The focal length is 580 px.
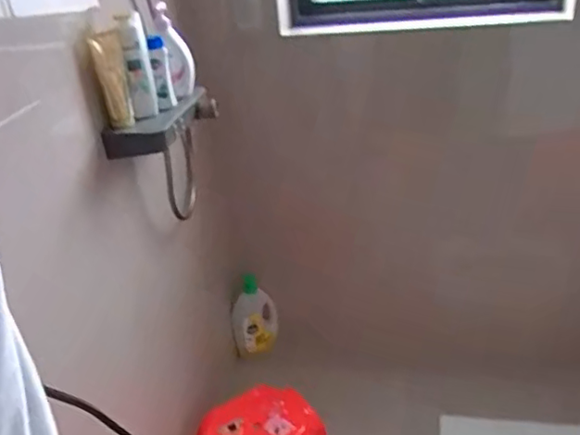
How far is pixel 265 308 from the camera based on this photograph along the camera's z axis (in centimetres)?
207.7

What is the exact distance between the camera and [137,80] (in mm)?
1203

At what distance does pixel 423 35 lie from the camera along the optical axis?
1648 mm

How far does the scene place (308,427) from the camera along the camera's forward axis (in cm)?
155.8

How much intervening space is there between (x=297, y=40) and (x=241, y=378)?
1.24 meters

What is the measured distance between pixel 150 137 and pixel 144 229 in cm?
38.6

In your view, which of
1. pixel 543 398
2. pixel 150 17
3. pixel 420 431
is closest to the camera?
pixel 150 17

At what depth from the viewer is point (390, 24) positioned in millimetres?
1626

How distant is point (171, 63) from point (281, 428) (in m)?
0.98

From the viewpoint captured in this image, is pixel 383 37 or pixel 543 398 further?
pixel 543 398

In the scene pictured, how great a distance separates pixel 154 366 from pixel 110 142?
128.7 cm

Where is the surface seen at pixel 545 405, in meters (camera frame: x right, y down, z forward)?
(0.908, 0.671, 2.065)

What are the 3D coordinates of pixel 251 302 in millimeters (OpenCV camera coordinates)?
(-136, 300, 2058)

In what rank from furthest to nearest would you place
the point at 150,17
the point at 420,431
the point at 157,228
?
the point at 420,431 > the point at 157,228 > the point at 150,17

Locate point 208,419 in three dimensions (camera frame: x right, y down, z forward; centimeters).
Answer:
(-22.2, 55.5, 159.1)

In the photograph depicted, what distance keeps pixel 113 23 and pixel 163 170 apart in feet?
1.16

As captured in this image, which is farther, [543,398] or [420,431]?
[543,398]

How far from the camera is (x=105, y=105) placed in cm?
122.4

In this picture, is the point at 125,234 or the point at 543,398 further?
the point at 543,398

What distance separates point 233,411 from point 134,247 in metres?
0.52

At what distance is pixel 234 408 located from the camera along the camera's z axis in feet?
5.19

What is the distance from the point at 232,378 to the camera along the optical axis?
2.22 meters

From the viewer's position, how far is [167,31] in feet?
4.28
